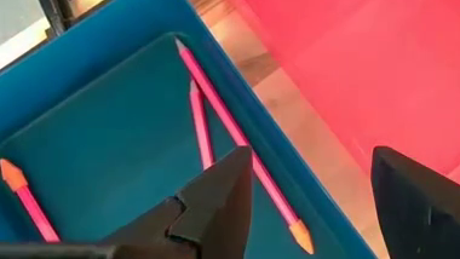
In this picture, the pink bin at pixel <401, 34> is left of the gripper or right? Pretty sure it's right.
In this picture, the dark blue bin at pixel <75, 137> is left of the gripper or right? Pretty sure it's left.
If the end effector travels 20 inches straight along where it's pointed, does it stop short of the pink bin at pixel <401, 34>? No.
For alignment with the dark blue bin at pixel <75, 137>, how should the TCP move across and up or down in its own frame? Move 6.4 inches to the left and 2.7 inches down.
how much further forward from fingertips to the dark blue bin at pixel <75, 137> Something like 6.3 inches.
